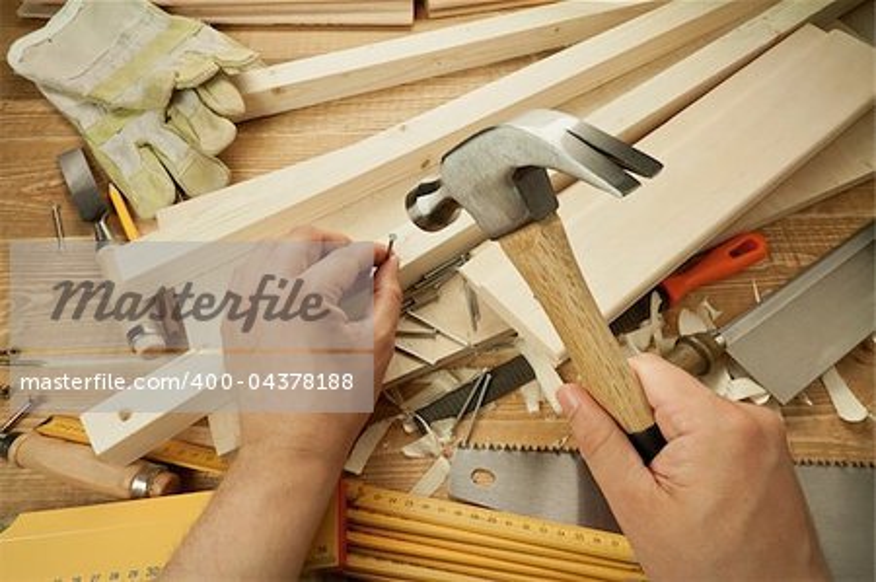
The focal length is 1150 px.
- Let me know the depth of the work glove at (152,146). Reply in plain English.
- Maybe 98.2 cm.
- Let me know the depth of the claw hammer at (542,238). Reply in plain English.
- Maybe 73.8 cm.
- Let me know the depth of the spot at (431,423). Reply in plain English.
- Maybe 88.6 cm.
